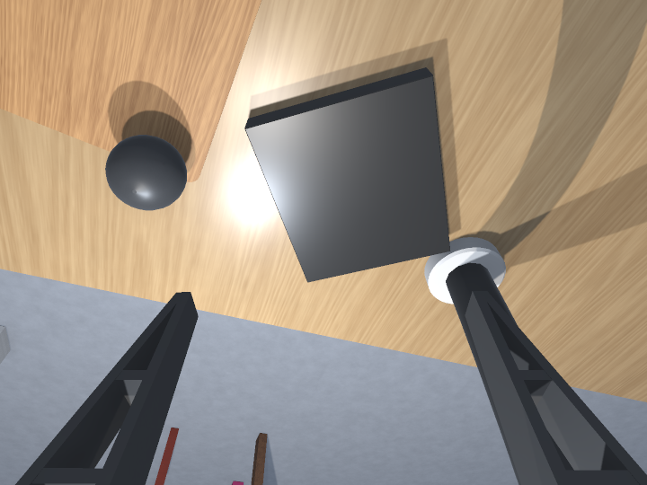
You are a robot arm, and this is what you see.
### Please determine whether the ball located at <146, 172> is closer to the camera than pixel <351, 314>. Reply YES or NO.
YES

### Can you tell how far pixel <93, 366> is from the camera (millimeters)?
1703

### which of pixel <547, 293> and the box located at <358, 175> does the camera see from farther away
pixel <547, 293>

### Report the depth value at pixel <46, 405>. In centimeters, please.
187.4

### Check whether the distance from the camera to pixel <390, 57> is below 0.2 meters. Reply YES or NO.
NO

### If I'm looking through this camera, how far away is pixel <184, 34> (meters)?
0.317

